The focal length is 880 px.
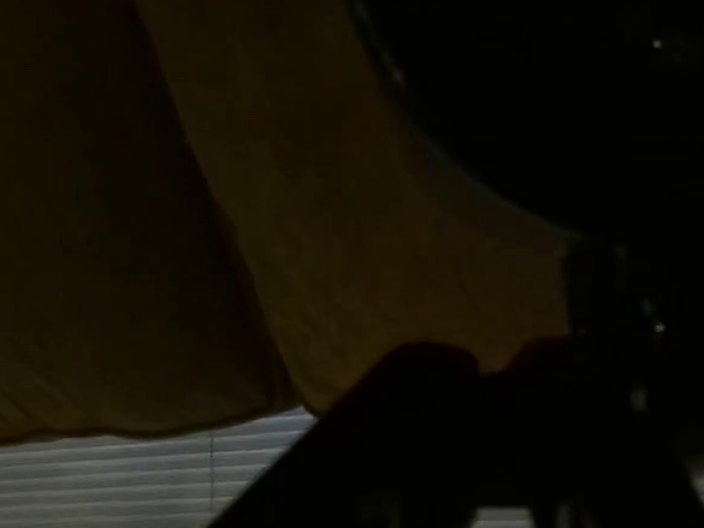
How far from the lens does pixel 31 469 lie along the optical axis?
143.3cm

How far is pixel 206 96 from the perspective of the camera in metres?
0.68

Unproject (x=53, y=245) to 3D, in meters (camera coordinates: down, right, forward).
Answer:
(-0.016, -0.245, 0.796)

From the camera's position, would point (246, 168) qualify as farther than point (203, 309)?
No

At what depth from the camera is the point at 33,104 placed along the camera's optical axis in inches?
30.30

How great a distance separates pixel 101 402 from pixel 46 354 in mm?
64

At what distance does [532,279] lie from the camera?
543mm

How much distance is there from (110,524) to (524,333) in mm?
1008

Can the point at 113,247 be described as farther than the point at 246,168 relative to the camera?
Yes

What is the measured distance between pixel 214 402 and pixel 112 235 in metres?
0.17

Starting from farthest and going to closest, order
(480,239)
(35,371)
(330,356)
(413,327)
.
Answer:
(35,371)
(330,356)
(413,327)
(480,239)

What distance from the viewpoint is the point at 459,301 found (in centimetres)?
58.2

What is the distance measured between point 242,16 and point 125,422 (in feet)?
1.36

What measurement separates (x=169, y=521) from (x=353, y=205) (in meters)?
0.90

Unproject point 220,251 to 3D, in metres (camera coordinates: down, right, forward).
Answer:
(-0.011, -0.105, 0.757)

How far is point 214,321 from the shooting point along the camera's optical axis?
772 mm

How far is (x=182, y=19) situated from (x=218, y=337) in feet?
0.87

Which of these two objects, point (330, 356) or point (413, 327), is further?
point (330, 356)

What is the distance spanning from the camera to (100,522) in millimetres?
1404

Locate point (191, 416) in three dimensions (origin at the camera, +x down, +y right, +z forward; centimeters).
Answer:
(13.6, -13.9, 83.4)

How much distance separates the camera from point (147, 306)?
779 millimetres

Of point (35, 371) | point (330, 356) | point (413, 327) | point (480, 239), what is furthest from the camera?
point (35, 371)

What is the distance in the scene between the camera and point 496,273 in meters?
0.56
